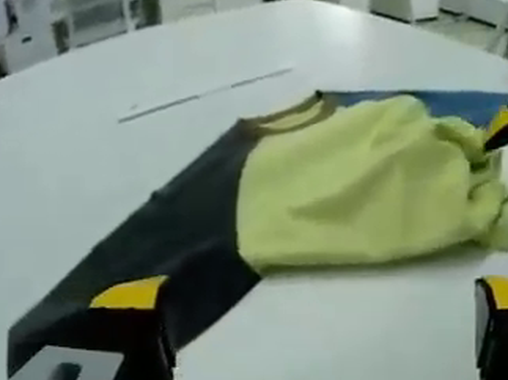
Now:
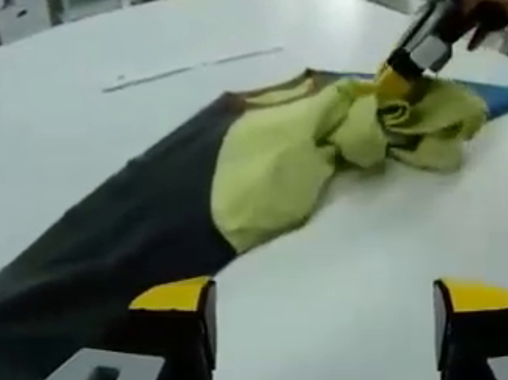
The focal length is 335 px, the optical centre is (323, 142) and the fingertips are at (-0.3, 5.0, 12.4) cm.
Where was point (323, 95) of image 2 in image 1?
[337, 116]
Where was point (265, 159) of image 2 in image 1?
[286, 186]
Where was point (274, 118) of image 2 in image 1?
[291, 143]
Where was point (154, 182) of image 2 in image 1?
[179, 215]
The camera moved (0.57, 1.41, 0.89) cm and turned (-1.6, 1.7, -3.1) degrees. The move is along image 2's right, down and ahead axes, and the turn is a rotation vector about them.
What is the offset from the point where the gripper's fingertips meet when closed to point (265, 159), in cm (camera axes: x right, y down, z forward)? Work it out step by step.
In image 1: (286, 186)
Lens distortion: small
Corrected for the turn = (286, 186) rotated by (1.6, -1.7, 3.1) degrees = (274, 174)
Parallax in y = 174 − 159 = 15 px
Pixels from centre = 174 − 142 = 32 px
Depth = (focal length × move down − pixels from centre × move ahead) / parallax = (335 × 1.41 − 32 × 0.89) / 15 = (472.35 − 28.48) / 15 = 443.87 / 15 = 29.6 cm
Right of the camera = (x − centre x) × depth / focal length = (265 − 323) × 29.6 / 335 = -5.1 cm
Down from the camera = (y − centre y) × depth / focal length = (159 − 142) × 29.6 / 335 = 1.5 cm
From the fingertips = (right, down, depth) − fingertips = (-5.1, 1.5, 29.6) − (-0.3, 5.0, 12.4) = (-4.8, -3.5, 17.2) cm
Would the fingertips close on that exact spot? no
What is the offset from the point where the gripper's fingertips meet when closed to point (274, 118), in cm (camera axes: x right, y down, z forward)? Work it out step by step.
In image 1: (291, 143)
Lens distortion: small
Corrected for the turn = (291, 143) rotated by (1.6, -1.7, 3.1) degrees = (281, 132)
Parallax in y = 132 − 118 = 14 px
Pixels from centre = 132 − 142 = -10 px
Depth = (focal length × move down − pixels from centre × move ahead) / parallax = (335 × 1.41 − (-10) × 0.89) / 14 = (472.35 − (-8.9)) / 14 = 481.25 / 14 = 34.4 cm
Right of the camera = (x − centre x) × depth / focal length = (274 − 323) × 34.4 / 335 = -5.0 cm
Down from the camera = (y − centre y) × depth / focal length = (118 − 142) × 34.4 / 335 = -2.5 cm
From the fingertips = (right, down, depth) − fingertips = (-5.0, -2.5, 34.4) − (-0.3, 5.0, 12.4) = (-4.7, -7.5, 22.0) cm
Would the fingertips close on that exact spot? no
